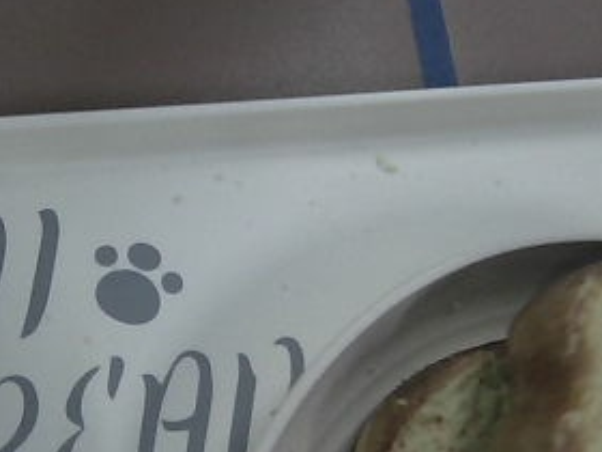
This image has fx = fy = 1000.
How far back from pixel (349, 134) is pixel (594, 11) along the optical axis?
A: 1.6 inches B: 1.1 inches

A

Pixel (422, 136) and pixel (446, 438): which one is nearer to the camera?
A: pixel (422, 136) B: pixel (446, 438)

B

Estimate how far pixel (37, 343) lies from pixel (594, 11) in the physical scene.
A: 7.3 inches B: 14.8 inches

A

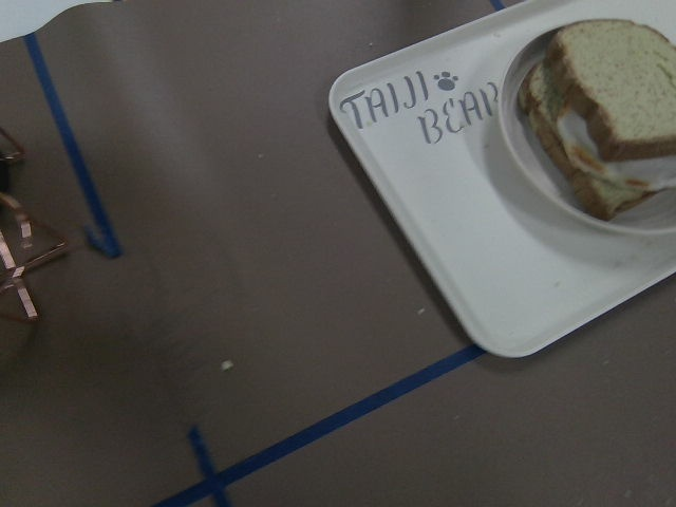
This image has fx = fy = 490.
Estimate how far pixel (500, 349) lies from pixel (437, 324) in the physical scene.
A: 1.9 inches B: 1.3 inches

A

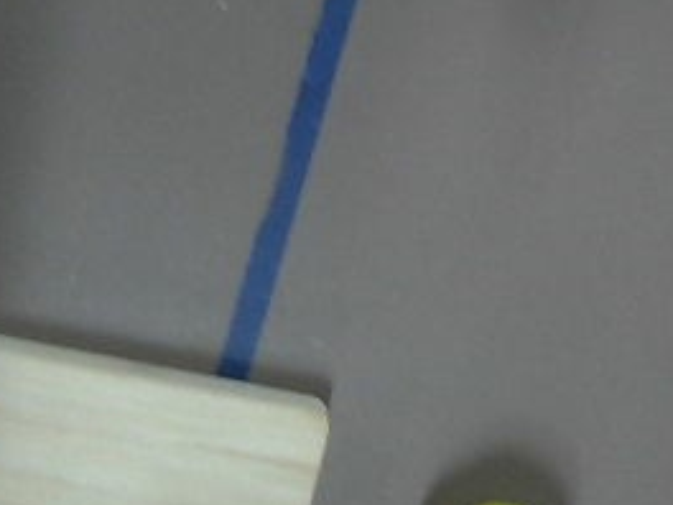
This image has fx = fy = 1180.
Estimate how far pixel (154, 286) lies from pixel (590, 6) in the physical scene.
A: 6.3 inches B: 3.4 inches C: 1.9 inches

A

